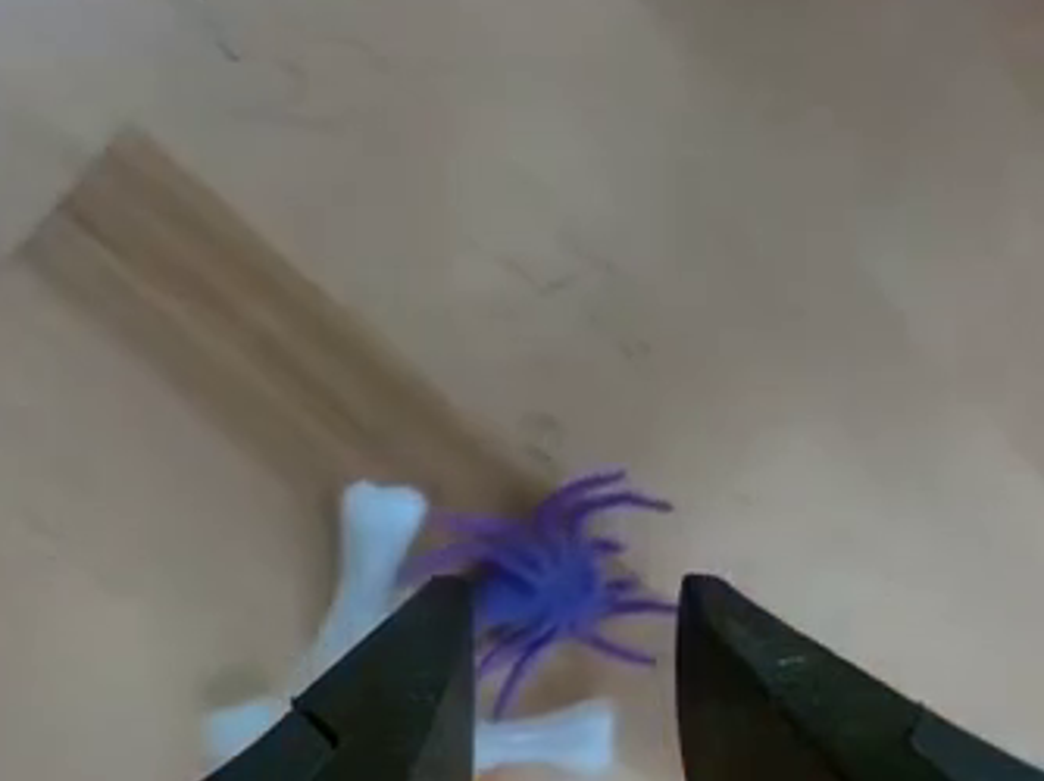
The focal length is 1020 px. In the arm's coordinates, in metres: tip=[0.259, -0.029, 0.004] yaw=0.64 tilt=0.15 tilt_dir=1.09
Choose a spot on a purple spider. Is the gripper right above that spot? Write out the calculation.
Purple spider: at (539, 560)
Going straight down, the gripper lands at: (571, 585)
Error right in the image ≈ -0.004 m
Error up in the image ≈ 0.003 m
Image right, in the arm's axes = (cos(yaw), sin(yaw)) = (cos(0.64), sin(0.64)) = (0.802, 0.597)
Image up, in the arm's axes = (-sin(yaw), cos(yaw)) = (-0.597, 0.802)
Move = error right · image right + error up · image up = -0.004 · (0.802, 0.597) + 0.003 · (-0.597, 0.802) = (-0.005, 0.000) m
New position = tip + move = (0.259, -0.029) + (-0.005, 0.000) = (0.254, -0.029) m
Distance to move = √((-0.005)² + 0.000²) = 0.005 m
Lined up (within 0.02 m)? 0.005 < 0.02, so yes
